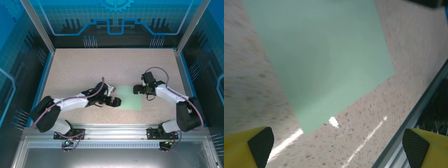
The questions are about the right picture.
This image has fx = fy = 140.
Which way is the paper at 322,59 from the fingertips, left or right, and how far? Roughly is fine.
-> left 2 cm
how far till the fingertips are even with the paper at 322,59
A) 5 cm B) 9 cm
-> B
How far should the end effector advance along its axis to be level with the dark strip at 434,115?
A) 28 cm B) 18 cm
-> B
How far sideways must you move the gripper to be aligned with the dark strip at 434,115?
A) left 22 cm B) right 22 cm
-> B
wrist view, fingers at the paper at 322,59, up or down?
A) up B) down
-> A
